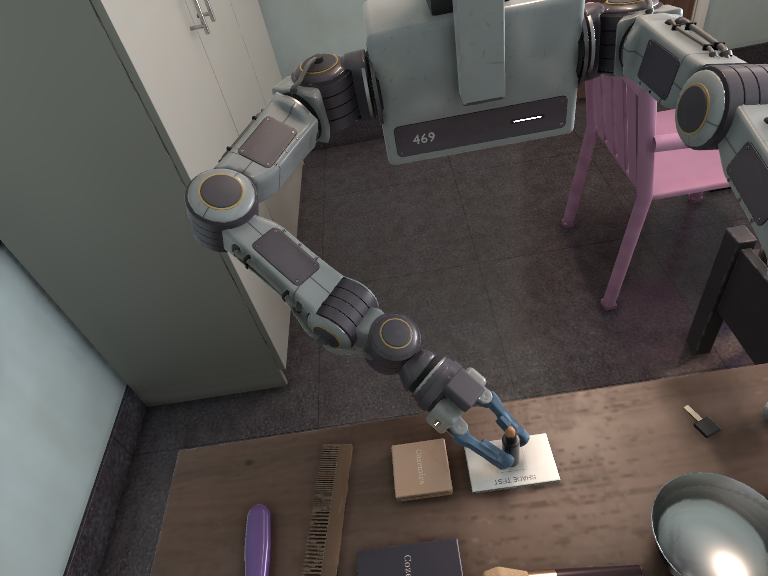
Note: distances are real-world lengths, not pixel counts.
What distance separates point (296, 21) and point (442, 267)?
1294mm

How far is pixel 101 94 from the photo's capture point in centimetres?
104.5

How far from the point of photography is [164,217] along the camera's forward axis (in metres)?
1.257

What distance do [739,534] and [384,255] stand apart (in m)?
1.665

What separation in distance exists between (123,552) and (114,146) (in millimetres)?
1073

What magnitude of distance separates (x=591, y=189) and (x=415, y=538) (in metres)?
1.918

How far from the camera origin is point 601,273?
6.111ft

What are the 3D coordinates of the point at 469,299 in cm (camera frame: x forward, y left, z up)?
(188.1, -30.0, -4.0)

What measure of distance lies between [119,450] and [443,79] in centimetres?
143.8

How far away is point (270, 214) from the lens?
1.821m

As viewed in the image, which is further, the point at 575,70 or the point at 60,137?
the point at 60,137

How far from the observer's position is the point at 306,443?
70.0cm

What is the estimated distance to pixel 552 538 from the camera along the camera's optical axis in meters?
0.570

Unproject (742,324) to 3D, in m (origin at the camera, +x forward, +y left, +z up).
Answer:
(1.325, -0.887, -0.090)

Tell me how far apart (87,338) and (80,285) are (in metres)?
0.217

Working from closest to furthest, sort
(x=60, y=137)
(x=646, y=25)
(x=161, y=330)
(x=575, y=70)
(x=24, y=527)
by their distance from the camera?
(x=646, y=25) < (x=575, y=70) < (x=60, y=137) < (x=24, y=527) < (x=161, y=330)

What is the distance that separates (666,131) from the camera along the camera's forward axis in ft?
5.440

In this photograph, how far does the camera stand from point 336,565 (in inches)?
22.97

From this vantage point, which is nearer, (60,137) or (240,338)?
(60,137)

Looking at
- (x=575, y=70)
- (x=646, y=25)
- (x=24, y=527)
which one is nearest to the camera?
(x=646, y=25)

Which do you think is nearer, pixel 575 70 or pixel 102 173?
pixel 575 70

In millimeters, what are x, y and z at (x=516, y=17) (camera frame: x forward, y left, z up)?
(718, -177, 362)

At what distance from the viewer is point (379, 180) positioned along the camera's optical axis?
2497mm
